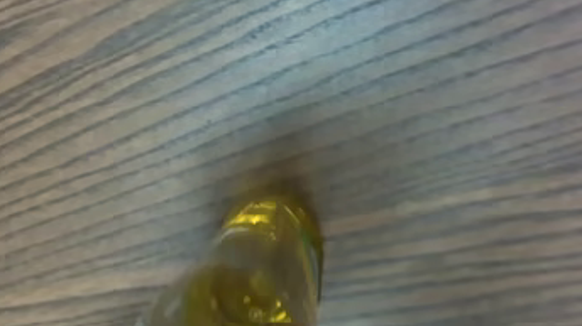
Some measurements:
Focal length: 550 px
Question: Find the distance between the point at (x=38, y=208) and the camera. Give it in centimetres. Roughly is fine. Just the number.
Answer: 24

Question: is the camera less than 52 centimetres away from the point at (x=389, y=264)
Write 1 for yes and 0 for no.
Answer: 1

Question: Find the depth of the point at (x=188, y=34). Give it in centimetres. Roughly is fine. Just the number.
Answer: 23

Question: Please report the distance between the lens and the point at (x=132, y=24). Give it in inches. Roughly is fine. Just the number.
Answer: 9

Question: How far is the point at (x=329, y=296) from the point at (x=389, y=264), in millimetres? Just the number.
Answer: 29

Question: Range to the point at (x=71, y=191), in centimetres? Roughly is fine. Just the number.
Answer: 24

